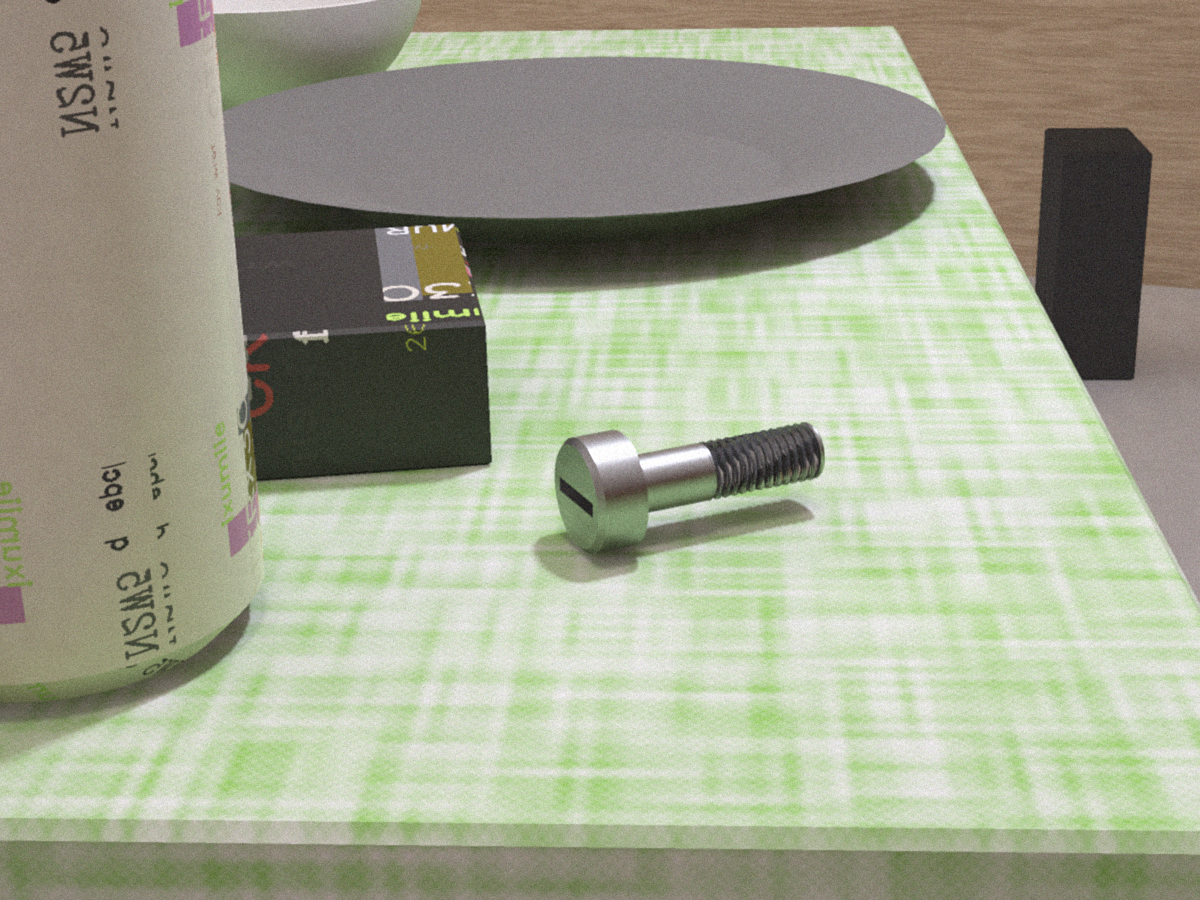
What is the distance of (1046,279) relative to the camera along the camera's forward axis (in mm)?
2816

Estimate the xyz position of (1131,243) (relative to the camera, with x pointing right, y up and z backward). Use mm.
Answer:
(740, 287, -2721)

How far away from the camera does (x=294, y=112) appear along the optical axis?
57.7cm

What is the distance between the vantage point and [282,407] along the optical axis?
13.42 inches

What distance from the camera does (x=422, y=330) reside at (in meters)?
0.339

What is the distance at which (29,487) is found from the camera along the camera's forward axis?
25.4 centimetres

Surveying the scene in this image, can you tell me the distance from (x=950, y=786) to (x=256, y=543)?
10.8 centimetres

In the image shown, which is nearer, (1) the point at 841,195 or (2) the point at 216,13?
(1) the point at 841,195

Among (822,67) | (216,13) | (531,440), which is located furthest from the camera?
(822,67)

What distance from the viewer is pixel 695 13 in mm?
3338

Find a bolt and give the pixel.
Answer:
(643, 484)

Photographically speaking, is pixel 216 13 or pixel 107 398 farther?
pixel 216 13

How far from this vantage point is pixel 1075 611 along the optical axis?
29.1 cm

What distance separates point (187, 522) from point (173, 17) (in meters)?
0.068

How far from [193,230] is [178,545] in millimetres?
43

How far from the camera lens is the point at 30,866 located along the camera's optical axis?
0.244 metres

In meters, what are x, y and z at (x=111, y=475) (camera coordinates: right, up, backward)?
(-0.065, -0.003, -0.258)
